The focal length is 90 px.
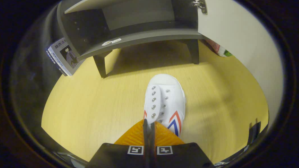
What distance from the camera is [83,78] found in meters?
0.33

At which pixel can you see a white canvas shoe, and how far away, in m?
[165,102], 0.160 m

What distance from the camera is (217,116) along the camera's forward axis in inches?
5.99

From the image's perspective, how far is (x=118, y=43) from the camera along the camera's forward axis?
184 mm

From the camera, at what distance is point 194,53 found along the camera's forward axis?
0.805ft

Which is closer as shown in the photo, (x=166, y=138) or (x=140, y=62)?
(x=166, y=138)

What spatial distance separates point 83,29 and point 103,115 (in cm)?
31.1

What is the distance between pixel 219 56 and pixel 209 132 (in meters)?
0.32

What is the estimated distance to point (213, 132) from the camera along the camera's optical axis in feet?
0.43

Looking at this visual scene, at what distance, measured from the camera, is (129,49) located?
1.272ft

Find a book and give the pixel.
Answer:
[62,56]

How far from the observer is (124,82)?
265 millimetres

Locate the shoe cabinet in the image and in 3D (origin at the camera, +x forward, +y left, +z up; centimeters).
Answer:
[136, 37], at (19.1, 3.0, 12.6)

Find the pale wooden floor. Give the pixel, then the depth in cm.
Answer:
(86, 105), 23.7 cm

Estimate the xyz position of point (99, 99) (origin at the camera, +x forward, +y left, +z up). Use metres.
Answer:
(0.243, 0.149, -0.051)

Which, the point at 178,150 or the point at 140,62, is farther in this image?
the point at 140,62

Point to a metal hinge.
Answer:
(201,5)

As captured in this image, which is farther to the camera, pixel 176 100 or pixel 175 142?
pixel 176 100

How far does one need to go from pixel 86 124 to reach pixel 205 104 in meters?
0.32

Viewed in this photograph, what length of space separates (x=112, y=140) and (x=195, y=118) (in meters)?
0.19

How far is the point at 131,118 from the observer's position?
196 mm

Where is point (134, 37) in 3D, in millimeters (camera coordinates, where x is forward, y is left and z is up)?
(194, 36, 127)
